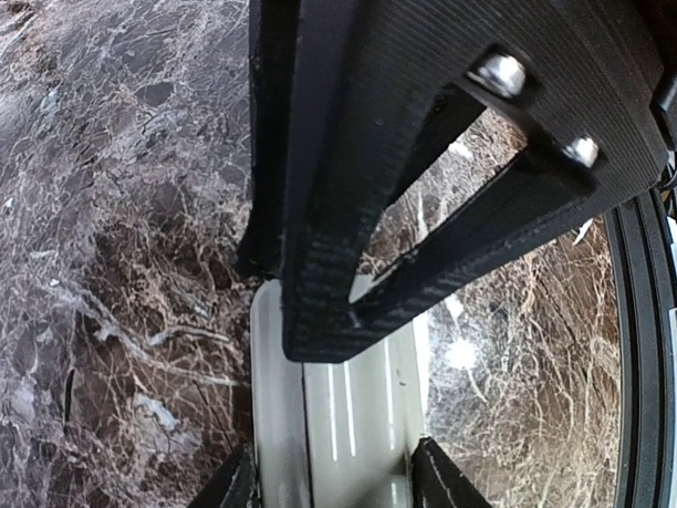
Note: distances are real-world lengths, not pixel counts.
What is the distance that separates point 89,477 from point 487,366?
0.143 metres

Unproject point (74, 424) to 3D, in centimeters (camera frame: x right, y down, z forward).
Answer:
(-8.3, 5.4, 9.1)

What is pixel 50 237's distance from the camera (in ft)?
0.365

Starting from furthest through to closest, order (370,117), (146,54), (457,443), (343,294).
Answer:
1. (146,54)
2. (457,443)
3. (343,294)
4. (370,117)

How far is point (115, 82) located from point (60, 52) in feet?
0.171

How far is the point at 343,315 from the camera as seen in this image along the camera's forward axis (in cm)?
6.6

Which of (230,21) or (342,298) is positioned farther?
(230,21)

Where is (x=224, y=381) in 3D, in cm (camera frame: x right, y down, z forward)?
(-3.5, 3.9, 10.9)

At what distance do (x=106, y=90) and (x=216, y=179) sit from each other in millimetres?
77

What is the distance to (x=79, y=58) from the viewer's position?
0.144 metres

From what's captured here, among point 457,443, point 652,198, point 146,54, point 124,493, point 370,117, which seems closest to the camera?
point 370,117

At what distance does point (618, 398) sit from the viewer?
13.9 centimetres

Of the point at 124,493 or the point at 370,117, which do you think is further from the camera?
the point at 124,493

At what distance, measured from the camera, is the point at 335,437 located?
0.084m

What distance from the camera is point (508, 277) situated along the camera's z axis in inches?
5.82

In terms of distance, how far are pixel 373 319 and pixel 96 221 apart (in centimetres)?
10.8

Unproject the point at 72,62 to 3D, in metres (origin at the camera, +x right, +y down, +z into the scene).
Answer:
(-0.134, -0.098, 0.143)

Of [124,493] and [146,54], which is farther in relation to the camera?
[146,54]

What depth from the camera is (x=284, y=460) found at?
0.085 m

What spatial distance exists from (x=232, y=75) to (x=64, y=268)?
11.0 cm

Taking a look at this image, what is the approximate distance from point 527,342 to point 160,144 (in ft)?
0.548

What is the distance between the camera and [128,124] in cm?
13.6

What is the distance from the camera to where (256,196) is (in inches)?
3.24
